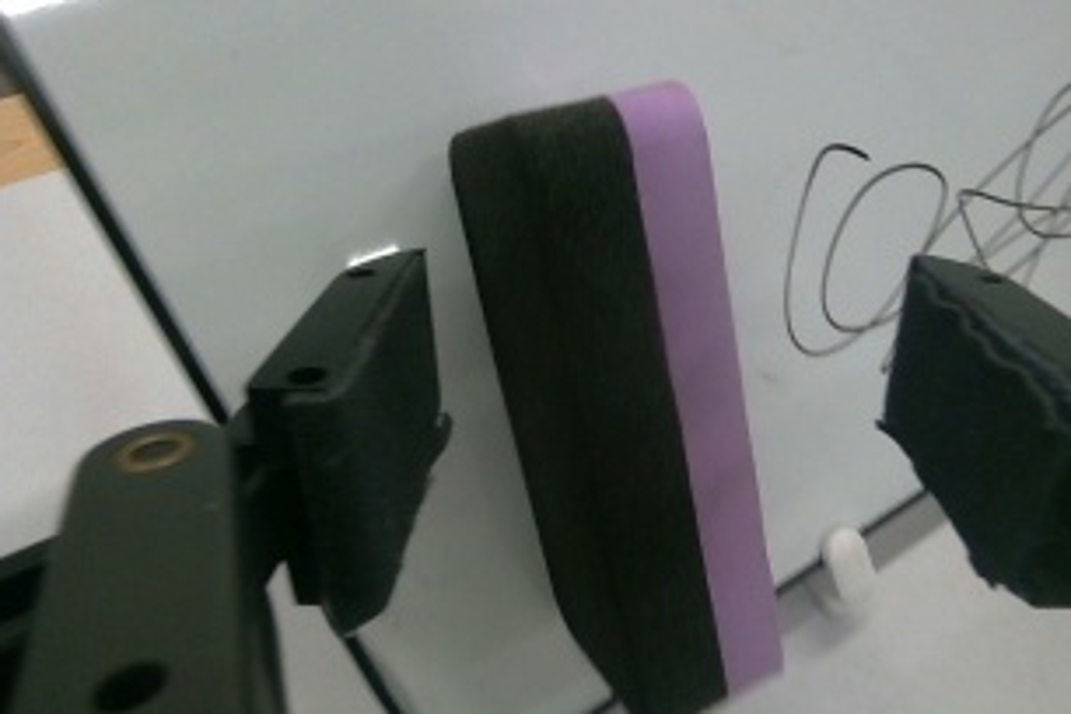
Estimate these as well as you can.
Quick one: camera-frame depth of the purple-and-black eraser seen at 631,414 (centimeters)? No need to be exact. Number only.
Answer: 13
